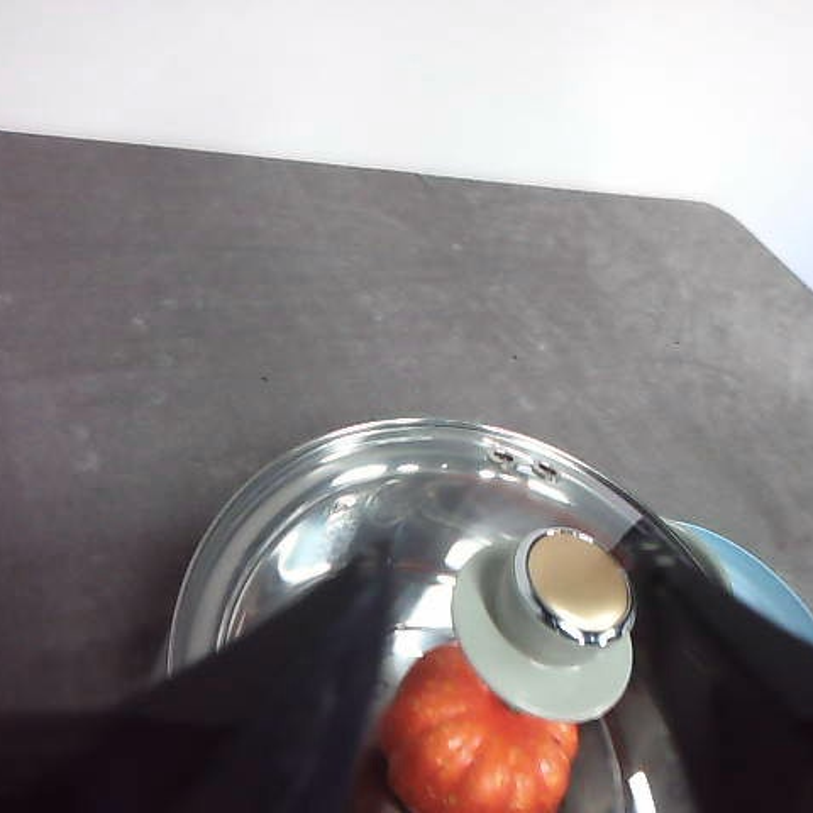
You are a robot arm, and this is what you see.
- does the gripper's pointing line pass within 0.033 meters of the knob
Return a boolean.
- False
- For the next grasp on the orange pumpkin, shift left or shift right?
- Left
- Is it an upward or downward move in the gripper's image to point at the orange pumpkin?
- Down
